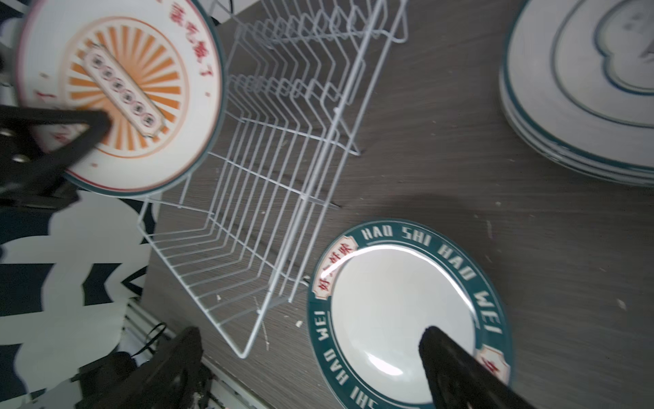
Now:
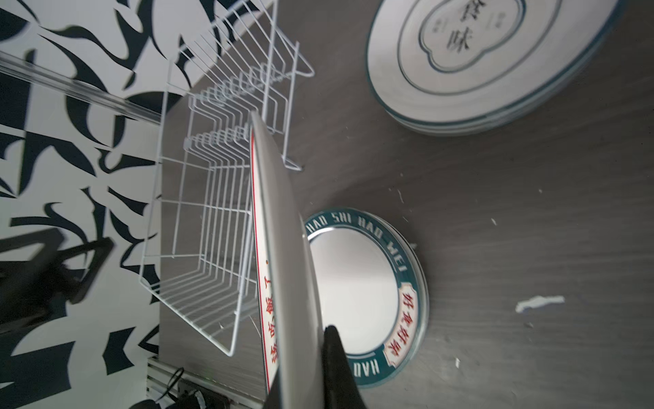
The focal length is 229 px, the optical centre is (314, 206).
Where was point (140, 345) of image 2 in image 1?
[123, 282]
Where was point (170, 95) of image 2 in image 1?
[209, 17]
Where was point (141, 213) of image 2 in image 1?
hidden
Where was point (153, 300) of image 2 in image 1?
[144, 241]
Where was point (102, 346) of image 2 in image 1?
[83, 275]
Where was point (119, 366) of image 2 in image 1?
[98, 300]
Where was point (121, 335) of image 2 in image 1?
[105, 269]
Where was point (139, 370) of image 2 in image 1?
[117, 308]
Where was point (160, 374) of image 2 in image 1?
[140, 319]
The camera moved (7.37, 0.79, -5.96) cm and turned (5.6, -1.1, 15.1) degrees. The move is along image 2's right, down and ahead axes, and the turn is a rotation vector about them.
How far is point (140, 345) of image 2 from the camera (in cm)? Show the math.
In image 1: (123, 282)
Lens distortion: small, but non-square pixels can throw off triangulation
Estimated depth: about 67.3 cm
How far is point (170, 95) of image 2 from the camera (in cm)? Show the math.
In image 1: (209, 17)
Lens distortion: small, but non-square pixels can throw off triangulation
Estimated depth: about 76.4 cm
